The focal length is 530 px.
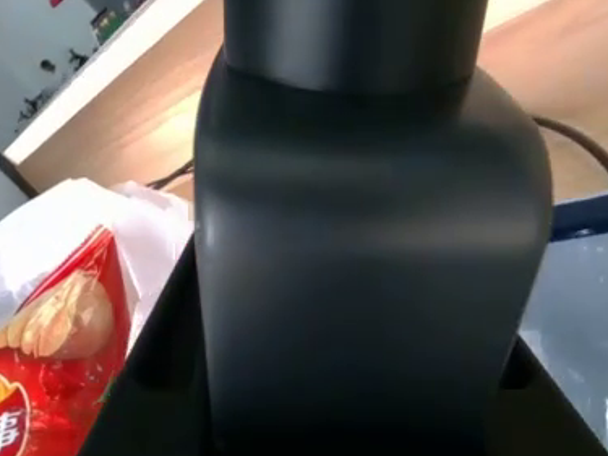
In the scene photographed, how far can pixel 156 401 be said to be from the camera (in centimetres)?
7.6

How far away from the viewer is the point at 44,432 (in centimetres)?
24.1

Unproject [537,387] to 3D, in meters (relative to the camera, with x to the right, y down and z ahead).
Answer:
(0.036, 0.025, 0.083)

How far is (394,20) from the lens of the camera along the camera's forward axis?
0.055 metres

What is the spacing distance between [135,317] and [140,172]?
1.298ft

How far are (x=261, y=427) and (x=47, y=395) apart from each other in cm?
22.4

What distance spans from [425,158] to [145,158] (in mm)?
600

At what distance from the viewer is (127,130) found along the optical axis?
0.577 metres

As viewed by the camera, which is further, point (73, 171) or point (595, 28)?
point (73, 171)

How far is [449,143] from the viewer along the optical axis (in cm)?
5.5

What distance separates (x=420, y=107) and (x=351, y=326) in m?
0.025

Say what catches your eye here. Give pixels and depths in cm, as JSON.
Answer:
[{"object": "bottle", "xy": [352, 205], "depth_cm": 5.3}]

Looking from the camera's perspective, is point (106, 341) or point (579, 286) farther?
point (106, 341)

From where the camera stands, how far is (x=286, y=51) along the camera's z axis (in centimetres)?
5.9

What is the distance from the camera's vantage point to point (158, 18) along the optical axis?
32.5cm

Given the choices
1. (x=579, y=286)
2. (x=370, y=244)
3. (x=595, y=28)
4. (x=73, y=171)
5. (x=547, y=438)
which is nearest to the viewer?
(x=370, y=244)

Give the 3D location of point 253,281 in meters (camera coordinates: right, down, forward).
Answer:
(-0.005, 0.006, 0.056)

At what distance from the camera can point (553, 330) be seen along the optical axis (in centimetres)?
16.4
